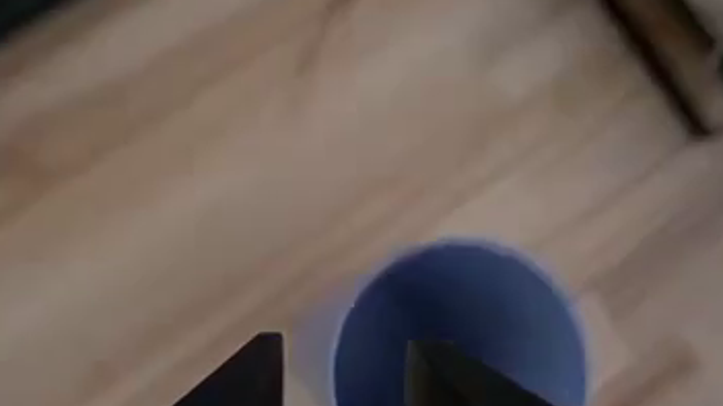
- Distance, the surface at <328, 99> to the surface at <248, 170>? [inches] Roughly is fine.
= 2
- Estimate how far from the lens the surface at <248, 170> is. [inches] Roughly is fine.
= 12
- Depth check: which is nearer the camera, the surface at <503, 151> or the surface at <9, 157>?
= surface at <9, 157>
- Camera-to-surface at <246, 104> range? [inches] Roughly is fine.
= 12
- I'd like the distance from the camera to the surface at <328, 99>. [inches] Roughly is fine.
= 13
